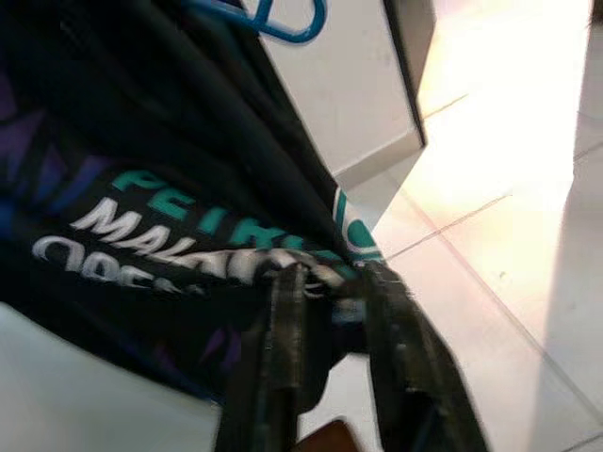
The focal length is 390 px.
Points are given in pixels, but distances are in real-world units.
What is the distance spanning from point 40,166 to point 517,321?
39.08 inches

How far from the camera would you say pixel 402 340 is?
0.246ft

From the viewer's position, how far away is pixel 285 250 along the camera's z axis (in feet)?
0.384

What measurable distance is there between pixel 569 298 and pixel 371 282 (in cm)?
100.2

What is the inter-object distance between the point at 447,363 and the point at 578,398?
3.093 feet

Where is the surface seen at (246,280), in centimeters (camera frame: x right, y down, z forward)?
(-1.7, 1.6, 11.4)

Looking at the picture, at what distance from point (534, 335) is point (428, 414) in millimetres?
969

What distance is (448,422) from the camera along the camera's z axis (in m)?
0.063

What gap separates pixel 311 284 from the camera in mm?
108

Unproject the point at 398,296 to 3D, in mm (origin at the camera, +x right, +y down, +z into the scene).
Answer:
(21, 16, 86)

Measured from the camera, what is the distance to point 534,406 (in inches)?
31.22

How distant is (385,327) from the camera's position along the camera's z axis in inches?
3.15

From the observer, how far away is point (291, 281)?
95 millimetres

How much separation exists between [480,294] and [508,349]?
0.151 metres

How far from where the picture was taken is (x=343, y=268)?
0.112m

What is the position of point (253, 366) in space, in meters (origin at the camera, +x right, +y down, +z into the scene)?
(-0.009, 0.027, 0.072)

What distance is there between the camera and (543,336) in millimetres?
856

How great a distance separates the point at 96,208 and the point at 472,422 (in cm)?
17.0
